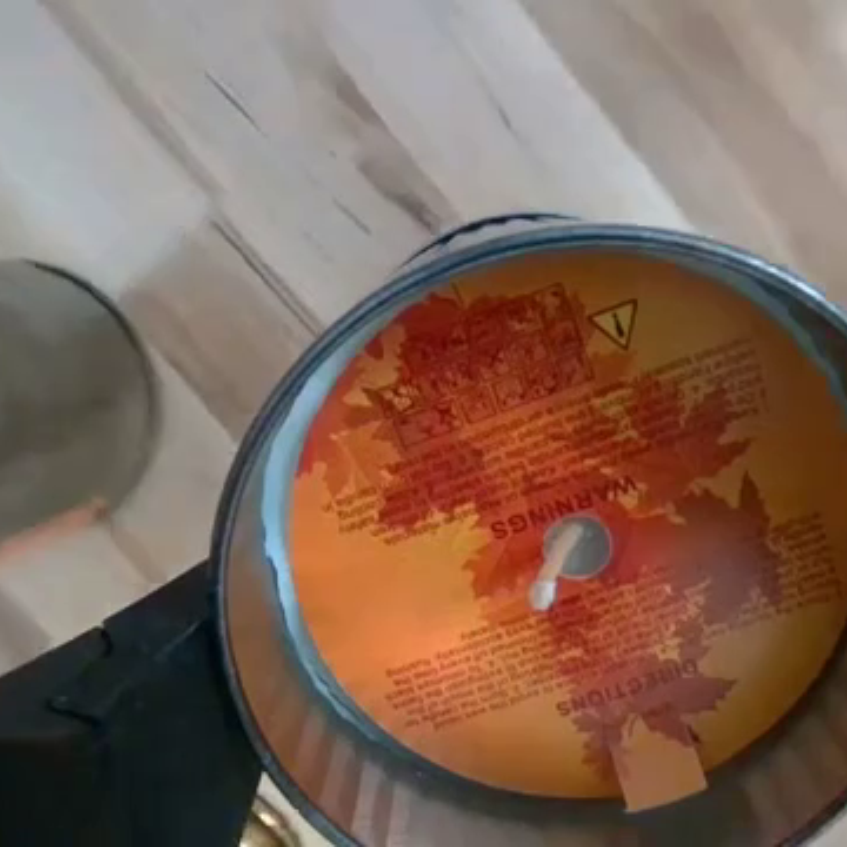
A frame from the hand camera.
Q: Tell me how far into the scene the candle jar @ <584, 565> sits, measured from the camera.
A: ~3.5 inches
